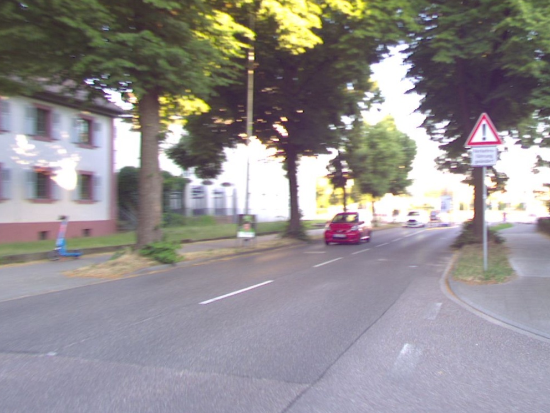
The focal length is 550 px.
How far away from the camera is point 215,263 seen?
652 inches

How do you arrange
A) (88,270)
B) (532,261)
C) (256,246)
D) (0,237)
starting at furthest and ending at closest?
(0,237), (256,246), (532,261), (88,270)

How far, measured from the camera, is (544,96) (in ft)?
54.0

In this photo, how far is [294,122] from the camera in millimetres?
26279

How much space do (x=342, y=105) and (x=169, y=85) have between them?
1493 centimetres

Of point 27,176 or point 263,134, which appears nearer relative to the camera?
point 263,134

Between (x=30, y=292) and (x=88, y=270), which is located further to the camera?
(x=88, y=270)

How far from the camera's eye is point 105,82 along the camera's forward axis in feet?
43.3

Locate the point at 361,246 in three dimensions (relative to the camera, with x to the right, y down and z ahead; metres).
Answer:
(3.74, 1.68, 23.52)

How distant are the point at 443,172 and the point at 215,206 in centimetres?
2384

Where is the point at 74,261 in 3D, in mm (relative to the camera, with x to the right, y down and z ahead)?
(-5626, 1521, 16748)

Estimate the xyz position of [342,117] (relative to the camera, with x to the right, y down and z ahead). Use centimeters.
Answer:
(366, -458, 2913)

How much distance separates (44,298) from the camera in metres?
10.4

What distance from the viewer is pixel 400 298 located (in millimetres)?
9841

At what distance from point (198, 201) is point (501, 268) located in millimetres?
40319

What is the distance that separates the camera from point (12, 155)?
27.3 metres

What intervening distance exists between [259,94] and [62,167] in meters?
12.2

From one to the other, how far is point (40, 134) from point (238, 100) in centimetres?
1115

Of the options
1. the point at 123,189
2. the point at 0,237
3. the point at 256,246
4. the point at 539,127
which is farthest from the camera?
the point at 123,189

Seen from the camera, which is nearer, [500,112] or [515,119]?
[500,112]

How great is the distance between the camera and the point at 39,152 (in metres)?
28.9

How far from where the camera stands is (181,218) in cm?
4096

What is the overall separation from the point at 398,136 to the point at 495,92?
1394 inches
